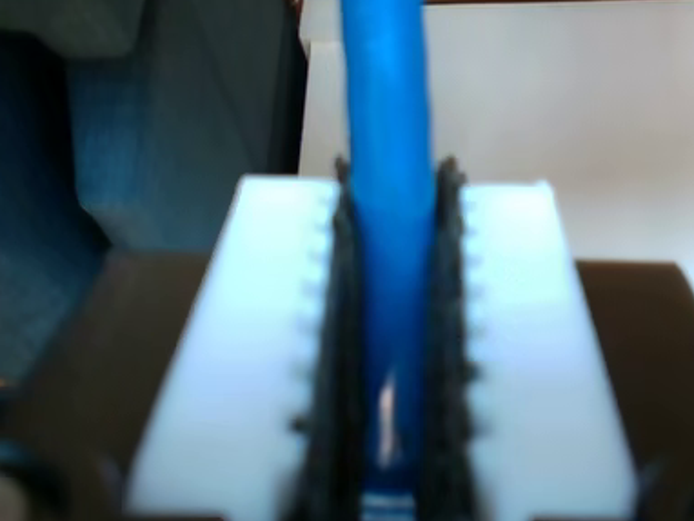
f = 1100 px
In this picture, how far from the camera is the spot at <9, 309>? 1123 millimetres
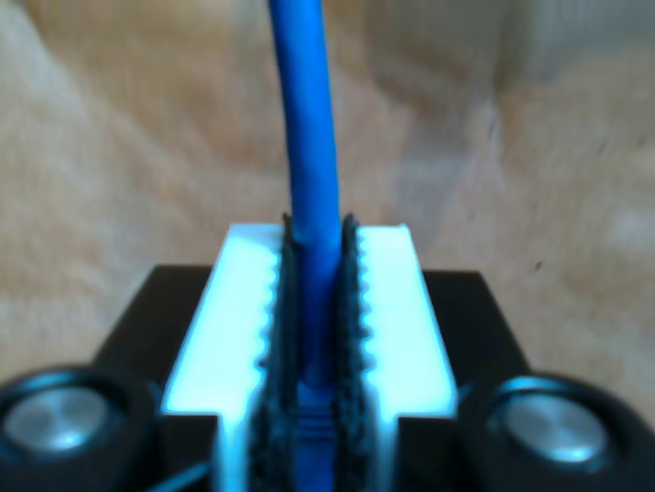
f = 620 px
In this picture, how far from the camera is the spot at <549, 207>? 146 millimetres
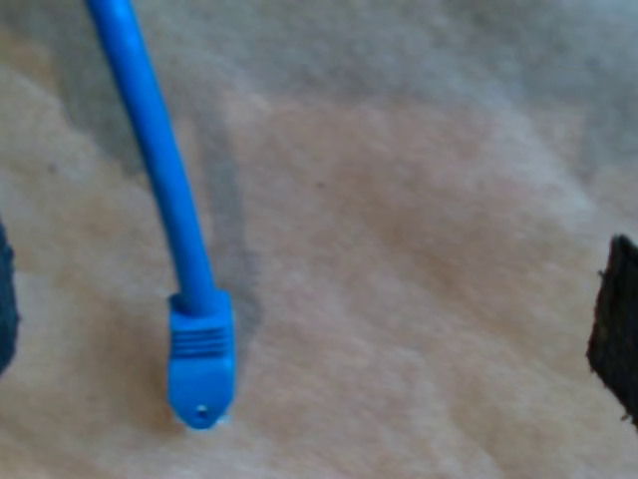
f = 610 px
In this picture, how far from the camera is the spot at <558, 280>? 125 millimetres
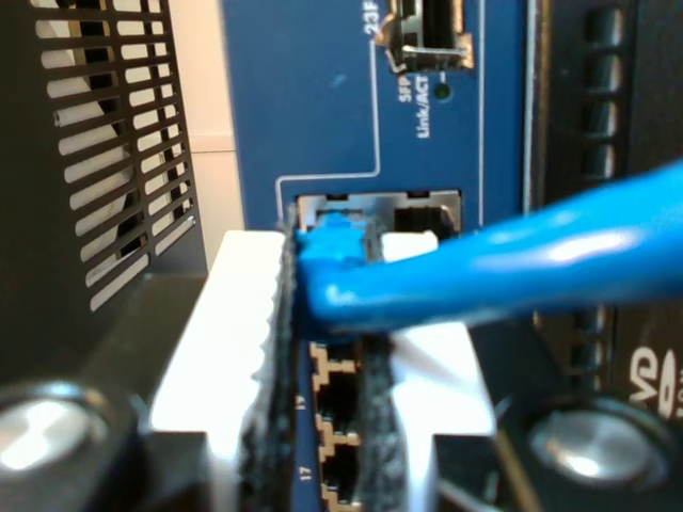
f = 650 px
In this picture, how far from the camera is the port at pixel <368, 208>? 103 millimetres
